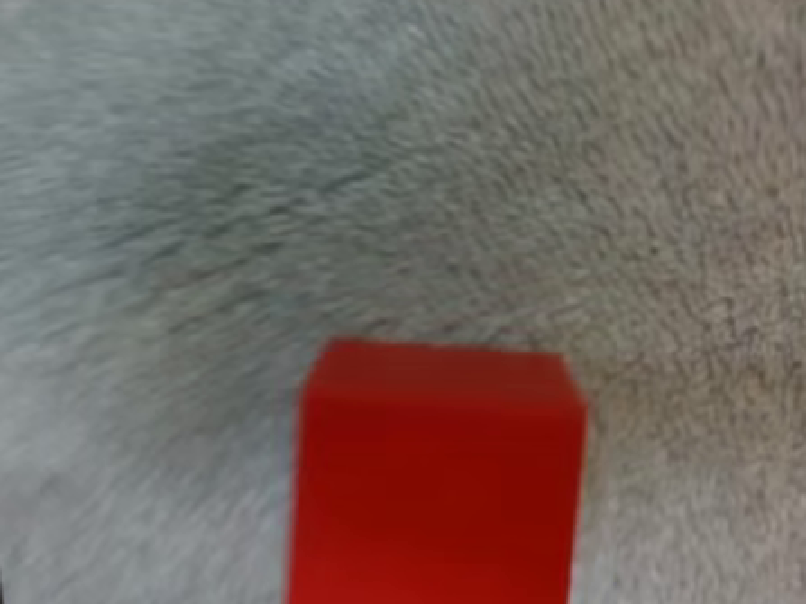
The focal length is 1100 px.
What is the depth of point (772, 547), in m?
0.195
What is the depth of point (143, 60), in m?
0.178
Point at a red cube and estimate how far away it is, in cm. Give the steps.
Position in the image: (433, 509)
Edge pixels: (292, 500), (575, 520)
Size in the image = √((575 − 292)² + (520 − 500)²) = 284 px
Real size ≈ 4.0 cm
Depth = focal length × real size / size in the image = 1100 × 4.0 / 284 = 15.5 cm
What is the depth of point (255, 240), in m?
0.183
